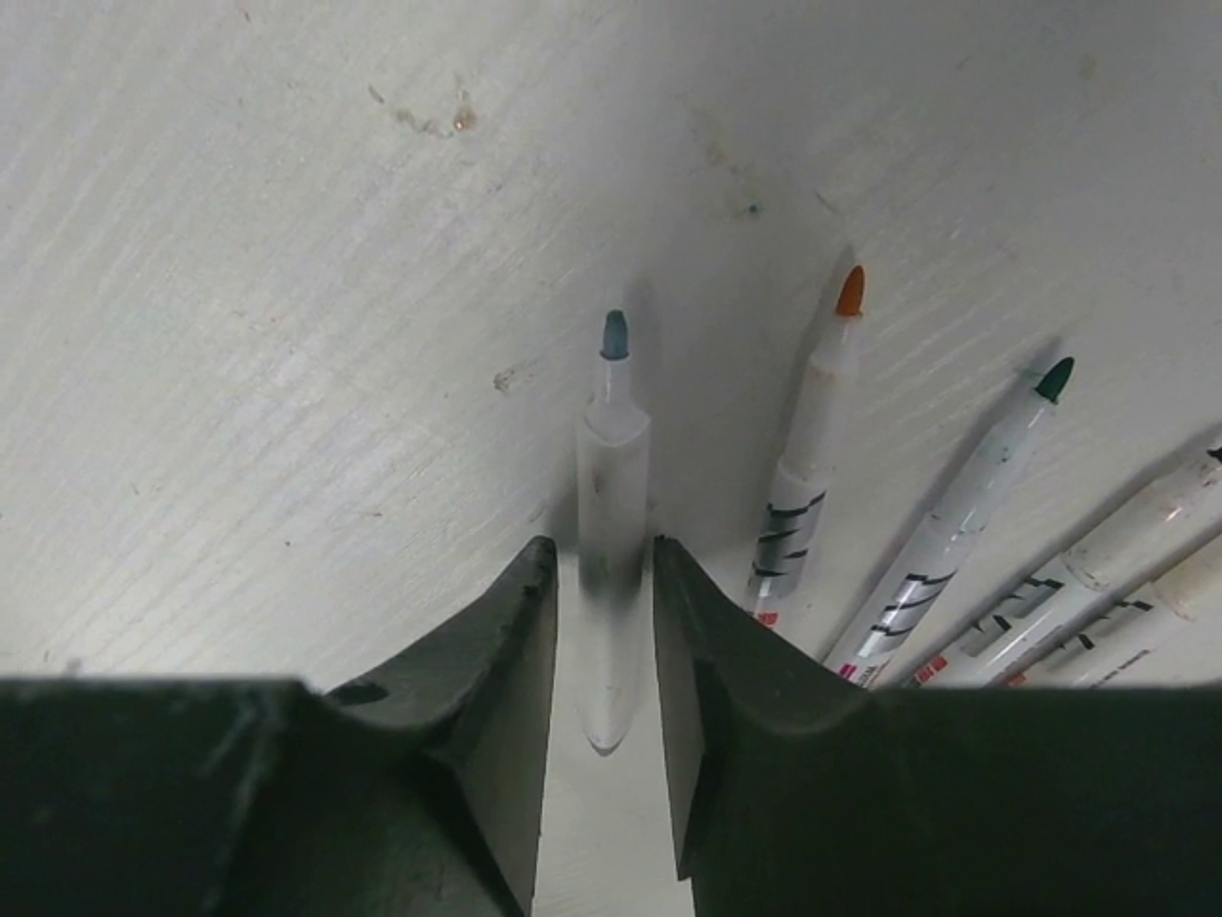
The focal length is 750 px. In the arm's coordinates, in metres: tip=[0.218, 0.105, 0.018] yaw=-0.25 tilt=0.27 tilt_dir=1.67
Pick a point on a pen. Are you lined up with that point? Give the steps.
Pen: pixel (940, 545)
Where the gripper would land: (606, 551)
Error right in the picture ≈ 0.061 m
Error up in the picture ≈ 0.012 m
Picture right, in the arm's axes = (cos(yaw), sin(yaw)) = (cos(-0.25), sin(-0.25)) = (0.969, -0.247)
Picture up, in the arm's axes = (-sin(yaw), cos(yaw)) = (0.247, 0.969)
Move = error right · picture right + error up · picture up = 0.061 · (0.969, -0.247) + 0.012 · (0.247, 0.969) = (0.062, -0.003) m
Goal = tip + move = (0.218, 0.105) + (0.062, -0.003) = (0.280, 0.102) m
Length of the move = √(0.062² + (-0.003)²) = 0.062 m
Lined up (within 0.02 m)? 0.062 ≥ 0.02, so no
